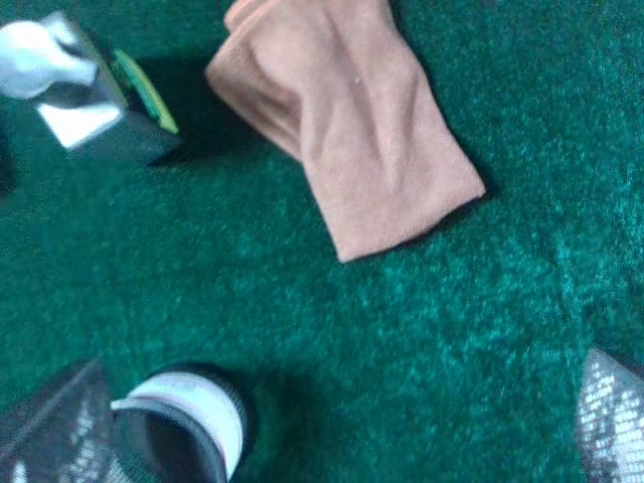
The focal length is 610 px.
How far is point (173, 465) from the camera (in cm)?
39.4
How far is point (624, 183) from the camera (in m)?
0.383
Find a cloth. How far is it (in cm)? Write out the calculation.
Position in the image: (323, 74)
Opposite edges: (278, 144), (421, 69)
Span in the image = √((421 - 278)² + (144 - 69)²) = 161 px
Actual span ≈ 9.8 cm
Depth = focal length × actual span / span in the image = 610 × 9.8 / 161 = 37.1 cm
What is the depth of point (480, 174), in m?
0.386
